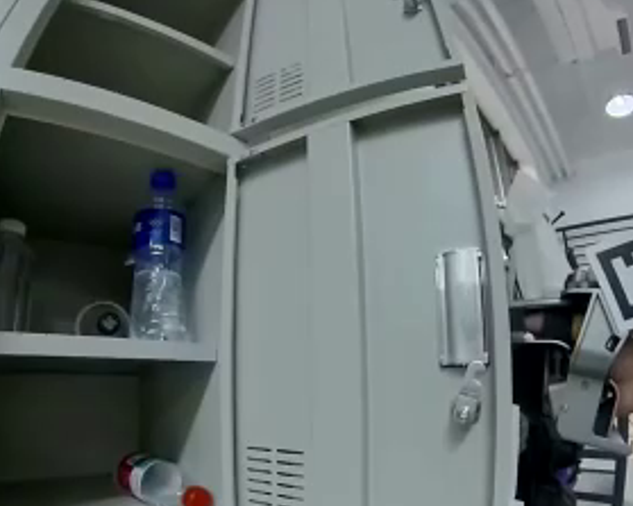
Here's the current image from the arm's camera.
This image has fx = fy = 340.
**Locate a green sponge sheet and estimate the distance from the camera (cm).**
I don't see a green sponge sheet.

**Locate the blue-labelled bottle and estimate the distance from the camera (cm).**
x=155, y=259, 40 cm

**Where in the image do you see the red-capped bottle, and how far from the camera (in cm)?**
x=162, y=482, 36 cm

